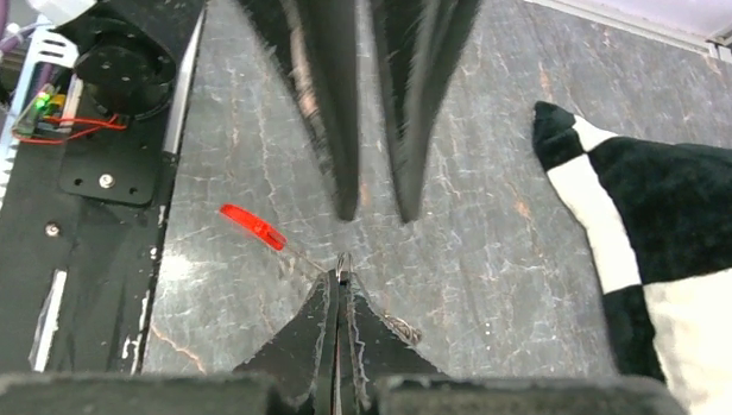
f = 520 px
Depth to pixel (18, 393), please. Report lengths in mm. Leave out the unit. Answer: 32
Depth to pixel (506, 112), please. Report lengths in mm. Leave out the unit. Answer: 558
Depth to pixel (246, 39), please. Report lengths in mm. Leave out the unit. Answer: 480
Depth to pixel (209, 111), please. Report lengths in mm. Leave out the unit. Answer: 446
Depth to pixel (644, 81), please. Report lengths in mm. Leave out the unit. Answer: 648
Depth to pixel (532, 62), please. Report lengths in mm. Leave out the unit. Answer: 594
